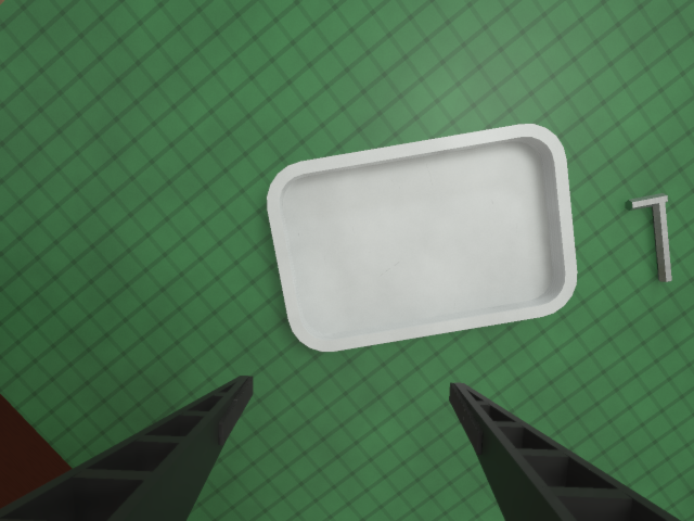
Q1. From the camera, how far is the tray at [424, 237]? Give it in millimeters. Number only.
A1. 252

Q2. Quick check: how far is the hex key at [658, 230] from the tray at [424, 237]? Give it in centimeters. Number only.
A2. 15.7

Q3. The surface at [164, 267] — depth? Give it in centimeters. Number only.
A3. 25.5

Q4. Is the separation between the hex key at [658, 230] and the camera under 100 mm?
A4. No

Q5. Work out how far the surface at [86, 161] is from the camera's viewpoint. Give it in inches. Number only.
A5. 9.7

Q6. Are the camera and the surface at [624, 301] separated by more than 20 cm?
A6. Yes

